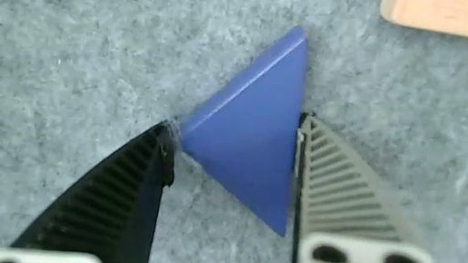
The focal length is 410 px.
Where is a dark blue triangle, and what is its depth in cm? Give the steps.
Location: (240, 134)
Endpoints: (187, 119), (296, 131)
Apparent size = sqrt((296 - 187)^2 + (131 - 119)^2) = 110 px
Actual size: about 3.0 cm
Depth = focal length * actual size / apparent size = 410 * 3.0 / 110 = 11.2 cm
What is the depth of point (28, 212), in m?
0.140
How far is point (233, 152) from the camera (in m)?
0.115
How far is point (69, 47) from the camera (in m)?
0.115
